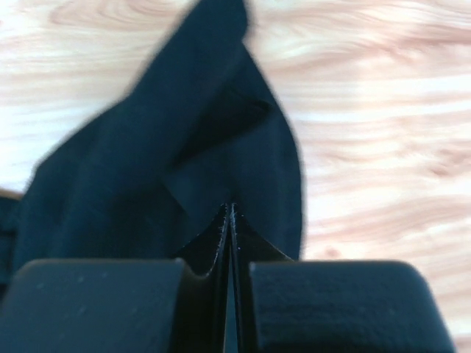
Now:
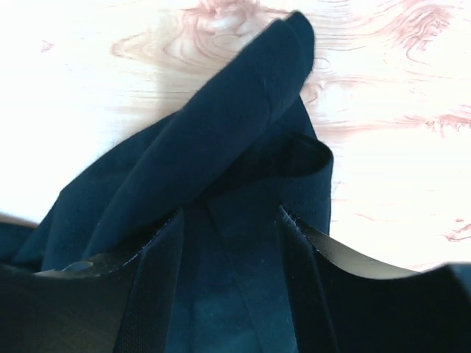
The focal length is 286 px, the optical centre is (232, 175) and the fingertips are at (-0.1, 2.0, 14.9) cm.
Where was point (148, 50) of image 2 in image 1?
[85, 14]
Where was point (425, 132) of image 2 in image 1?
[387, 59]
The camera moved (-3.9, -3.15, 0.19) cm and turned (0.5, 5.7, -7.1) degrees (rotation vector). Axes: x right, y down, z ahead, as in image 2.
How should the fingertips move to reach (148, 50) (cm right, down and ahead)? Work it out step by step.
Same point in image 1: (85, 14)
Lens distortion: small
Without the rotation = (85, 14) rotated by (-0.5, -5.7, 7.1) degrees = (71, -11)
Disparity in x = 71 - 148 = -77 px
Pixels from centre = 71 - 232 = -161 px
Depth = (focal length * move right - pixels from centre * move ahead) / disparity = (286 * (-3.9) - (-161) * 0.19) / (-77) = (-1115.4 - (-30.59)) / (-77) = -1084.81 / (-77) = 14.1 cm
Right of the camera = (x - centre x) * depth / focal length = (148 - 232) * 14.1 / 286 = -4.1 cm
Down from the camera = (y - centre y) * depth / focal length = (50 - 175) * 14.1 / 286 = -6.2 cm
From the fingertips = (right, down, depth) - fingertips = (-4.1, -6.2, 14.1) - (-0.1, 2.0, 14.9) = (-4.0, -8.2, -0.8) cm
Between the fingers? no
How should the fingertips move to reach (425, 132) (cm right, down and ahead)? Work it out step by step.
Same point in image 1: (387, 59)
Lens distortion: small
Without the rotation = (387, 59) rotated by (-0.5, -5.7, 7.1) degrees = (364, 85)
Disparity in x = 364 - 425 = -61 px
Pixels from centre = 364 - 232 = 132 px
Depth = (focal length * move right - pixels from centre * move ahead) / disparity = (286 * (-3.9) - 132 * 0.19) / (-61) = (-1115.4 - 25.08) / (-61) = -1140.48 / (-61) = 18.7 cm
Right of the camera: about 12.9 cm
Down from the camera: about -2.9 cm
From the fingertips = (right, down, depth) - fingertips = (12.9, -2.9, 18.7) - (-0.1, 2.0, 14.9) = (13.0, -4.9, 3.8) cm
Between the fingers? no
